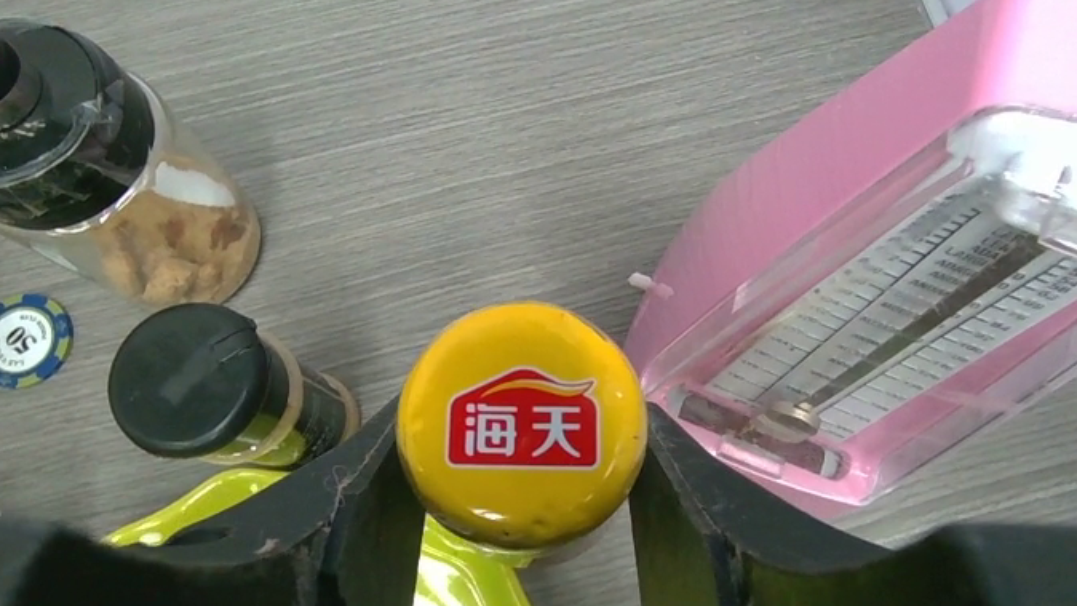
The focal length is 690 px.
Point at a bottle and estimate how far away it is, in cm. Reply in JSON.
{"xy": [48, 139], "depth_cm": 18.7}
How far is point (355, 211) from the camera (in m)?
0.301
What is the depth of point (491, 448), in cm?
9.3
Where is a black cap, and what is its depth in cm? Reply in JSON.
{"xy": [189, 376], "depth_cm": 17.6}
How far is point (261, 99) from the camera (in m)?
0.314
